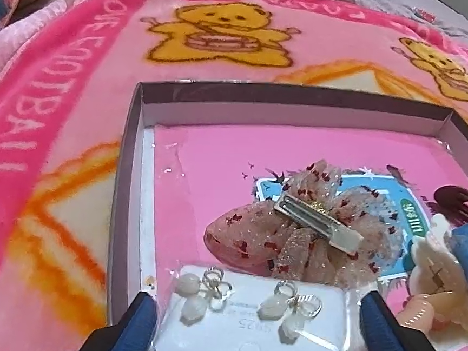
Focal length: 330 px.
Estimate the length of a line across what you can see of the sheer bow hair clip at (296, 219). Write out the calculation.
Real size ≈ 9.7 cm
Endpoints: (228, 211), (405, 232)
Size in the image = √((405 − 228)² + (232 − 211)²) = 178 px
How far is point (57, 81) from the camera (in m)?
0.265
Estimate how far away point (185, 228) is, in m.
0.190
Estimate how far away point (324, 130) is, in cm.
27.3
